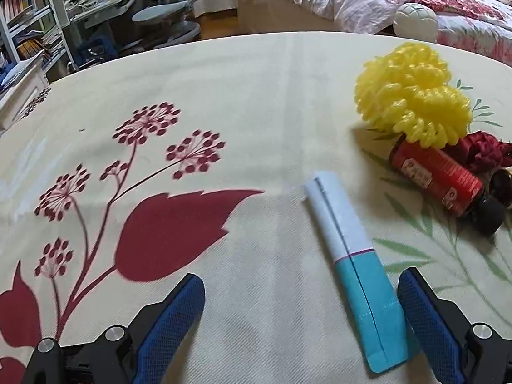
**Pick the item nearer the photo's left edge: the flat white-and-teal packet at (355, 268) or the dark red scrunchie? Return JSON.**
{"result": "the flat white-and-teal packet"}

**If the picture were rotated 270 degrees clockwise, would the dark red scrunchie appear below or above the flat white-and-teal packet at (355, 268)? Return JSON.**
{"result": "above"}

